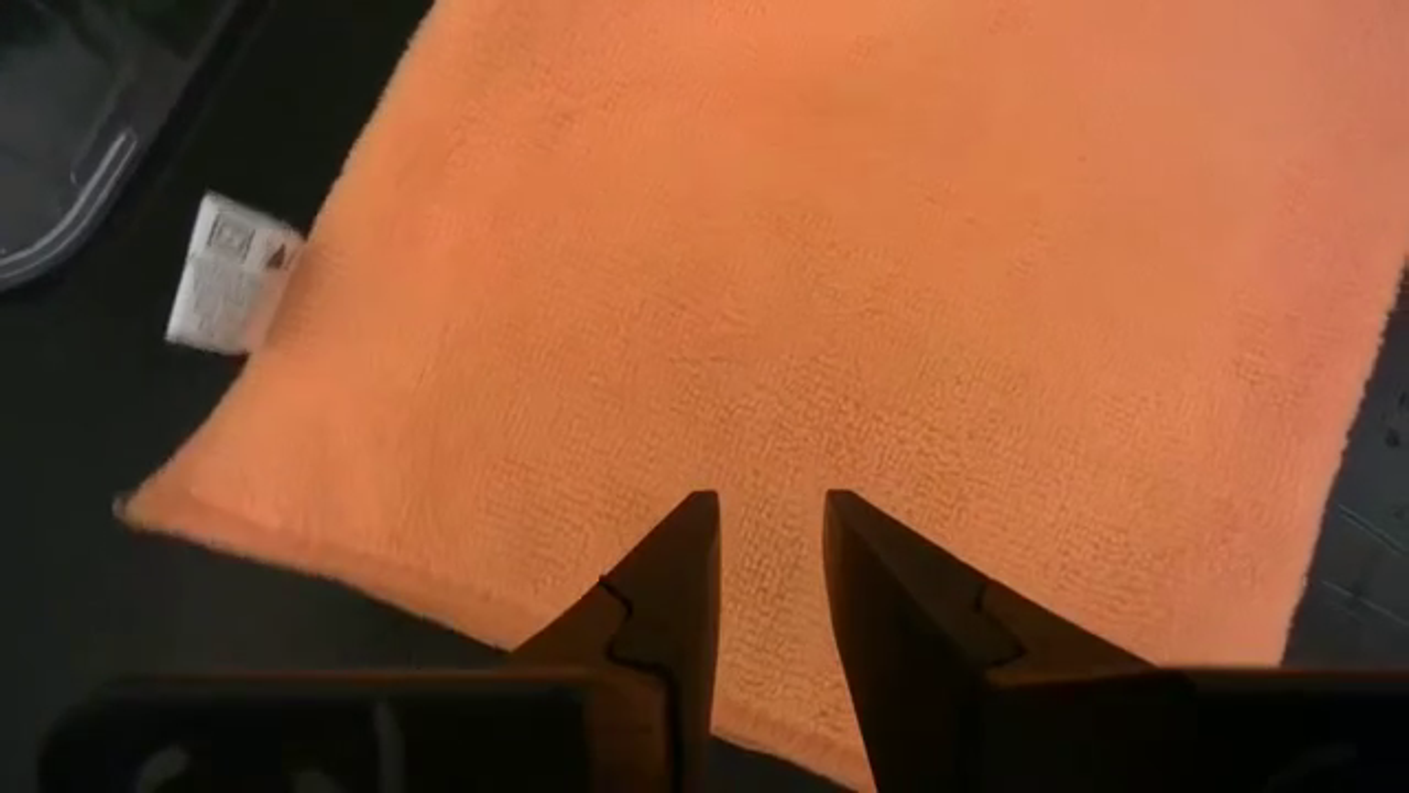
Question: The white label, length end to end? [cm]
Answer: 2.7 cm

